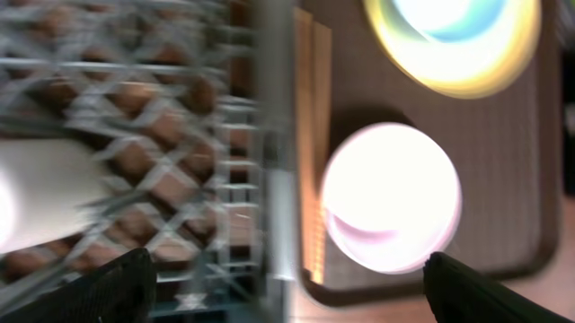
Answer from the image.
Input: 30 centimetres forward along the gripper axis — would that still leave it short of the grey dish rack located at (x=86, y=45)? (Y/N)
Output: N
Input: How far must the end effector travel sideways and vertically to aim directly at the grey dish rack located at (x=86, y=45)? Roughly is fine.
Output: left 16 centimetres and up 5 centimetres
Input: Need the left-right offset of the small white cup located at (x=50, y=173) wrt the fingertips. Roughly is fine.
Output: left 14 centimetres
